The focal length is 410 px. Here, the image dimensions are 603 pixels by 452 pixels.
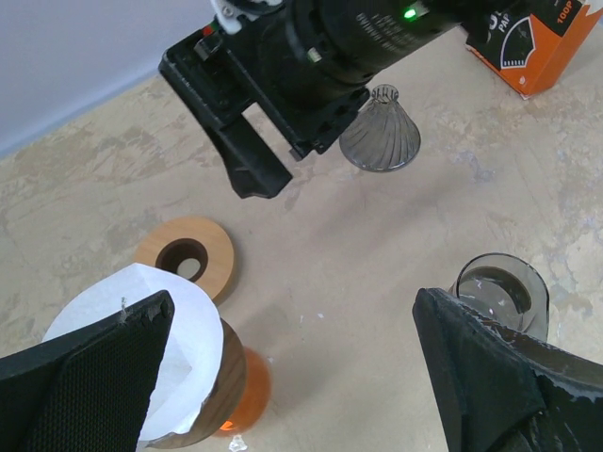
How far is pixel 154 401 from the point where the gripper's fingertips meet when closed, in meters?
0.125

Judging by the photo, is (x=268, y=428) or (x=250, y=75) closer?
(x=250, y=75)

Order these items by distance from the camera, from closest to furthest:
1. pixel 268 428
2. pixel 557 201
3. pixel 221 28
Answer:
pixel 221 28 < pixel 268 428 < pixel 557 201

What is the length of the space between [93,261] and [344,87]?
0.420 m

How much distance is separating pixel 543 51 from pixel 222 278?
0.488m

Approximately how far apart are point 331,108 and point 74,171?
0.468 m

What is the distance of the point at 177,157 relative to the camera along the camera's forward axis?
572 mm

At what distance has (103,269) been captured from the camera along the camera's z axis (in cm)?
50.4

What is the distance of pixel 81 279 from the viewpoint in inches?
19.72

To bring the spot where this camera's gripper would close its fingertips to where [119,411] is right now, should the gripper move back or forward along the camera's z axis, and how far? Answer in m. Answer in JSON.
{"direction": "back", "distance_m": 0.037}

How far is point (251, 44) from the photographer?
23.0 cm

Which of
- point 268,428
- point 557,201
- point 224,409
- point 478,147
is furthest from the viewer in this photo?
point 478,147

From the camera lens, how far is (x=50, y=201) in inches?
22.07

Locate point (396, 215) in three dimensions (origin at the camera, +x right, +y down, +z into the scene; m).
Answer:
(0.117, -0.013, 0.496)

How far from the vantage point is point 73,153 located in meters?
0.596

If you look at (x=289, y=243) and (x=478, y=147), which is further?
(x=478, y=147)

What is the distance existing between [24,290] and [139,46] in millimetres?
396

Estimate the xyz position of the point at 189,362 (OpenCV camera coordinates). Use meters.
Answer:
(-0.062, 0.076, 0.227)

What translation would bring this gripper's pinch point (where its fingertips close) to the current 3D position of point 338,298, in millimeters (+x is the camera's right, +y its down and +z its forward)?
(42, 55, 307)

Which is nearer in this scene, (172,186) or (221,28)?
(221,28)

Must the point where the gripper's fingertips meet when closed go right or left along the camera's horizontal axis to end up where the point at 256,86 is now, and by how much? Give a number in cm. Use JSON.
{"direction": "left", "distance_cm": 2.5}

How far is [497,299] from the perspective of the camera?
340mm

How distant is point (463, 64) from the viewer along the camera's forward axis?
599mm

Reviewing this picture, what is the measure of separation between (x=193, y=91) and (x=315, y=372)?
0.308 m

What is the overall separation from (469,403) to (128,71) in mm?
705

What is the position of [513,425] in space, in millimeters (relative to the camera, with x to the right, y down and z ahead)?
(46, 43, 84)

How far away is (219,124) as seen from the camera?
0.770 feet
